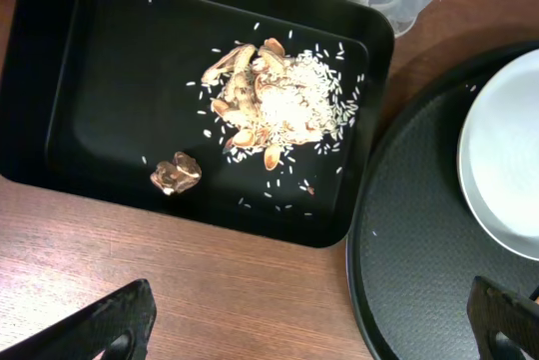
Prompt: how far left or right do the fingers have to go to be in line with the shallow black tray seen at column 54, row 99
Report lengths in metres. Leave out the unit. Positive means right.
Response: -0.212

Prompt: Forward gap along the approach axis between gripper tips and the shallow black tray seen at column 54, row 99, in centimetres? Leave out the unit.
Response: 19.4

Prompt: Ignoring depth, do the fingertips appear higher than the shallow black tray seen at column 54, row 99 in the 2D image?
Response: no

